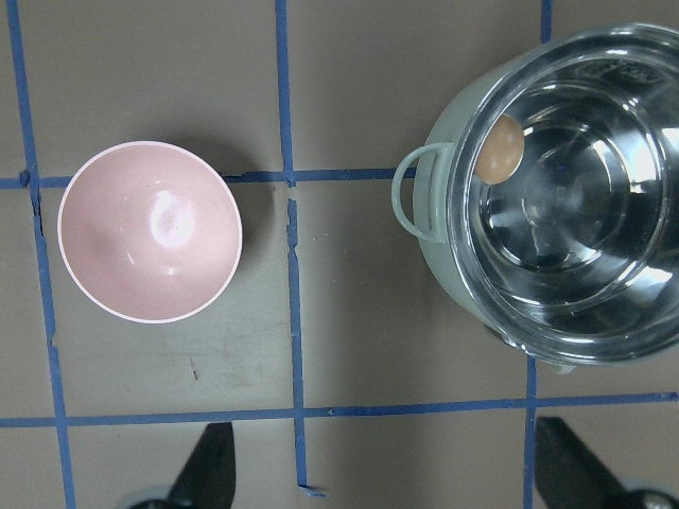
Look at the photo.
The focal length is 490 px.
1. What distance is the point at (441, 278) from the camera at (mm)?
412 mm or so.
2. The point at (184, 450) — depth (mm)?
Maybe 503 mm.
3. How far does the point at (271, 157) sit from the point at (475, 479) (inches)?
Roughly 15.5 in in a straight line.
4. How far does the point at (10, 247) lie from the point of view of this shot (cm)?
It's about 46.8 cm away.
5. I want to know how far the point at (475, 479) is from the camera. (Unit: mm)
Roughly 518 mm from the viewpoint.
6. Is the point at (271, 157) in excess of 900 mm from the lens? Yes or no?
no
